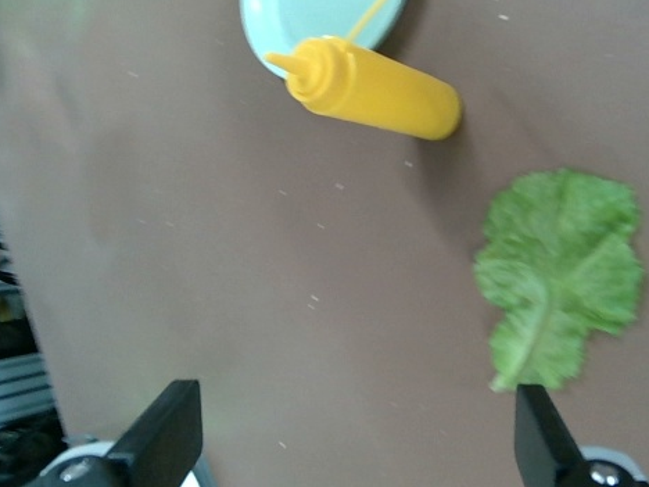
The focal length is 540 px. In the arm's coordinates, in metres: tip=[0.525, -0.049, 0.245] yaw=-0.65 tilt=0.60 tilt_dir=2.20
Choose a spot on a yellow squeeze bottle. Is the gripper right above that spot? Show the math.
Yellow squeeze bottle: pixel (344, 81)
Spot straight below the gripper: (574, 298)
Error right in the image ≈ -0.093 m
Error up in the image ≈ 0.136 m
Image right, in the arm's axes = (cos(yaw), sin(yaw)) = (cos(-0.65), sin(-0.65)) = (0.796, -0.605)
Image up, in the arm's axes = (-sin(yaw), cos(yaw)) = (0.605, 0.796)
Move = error right × image right + error up × image up = -0.093 × (0.796, -0.605) + 0.136 × (0.605, 0.796) = (0.008, 0.165) m
Target = tip + move = (0.525, -0.049) + (0.008, 0.165) = (0.533, 0.116) m
Length of the move = √(0.008² + 0.165²) = 0.165 m
Lined up (within 0.02 m)? 0.165 ≥ 0.02, so no
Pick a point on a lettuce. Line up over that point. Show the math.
Lettuce: pixel (556, 264)
Spot straight below the gripper: (574, 298)
Error right in the image ≈ -0.012 m
Error up in the image ≈ 0.022 m
Image right, in the arm's axes = (cos(yaw), sin(yaw)) = (cos(-0.65), sin(-0.65)) = (0.796, -0.605)
Image up, in the arm's axes = (-sin(yaw), cos(yaw)) = (0.605, 0.796)
Move = error right × image right + error up × image up = -0.012 × (0.796, -0.605) + 0.022 × (0.605, 0.796) = (0.004, 0.025) m
Target = tip + move = (0.525, -0.049) + (0.004, 0.025) = (0.529, -0.024) m
Length of the move = √(0.004² + 0.025²) = 0.025 m
Lined up already (within 0.02 m)? 0.025 ≥ 0.02, so no
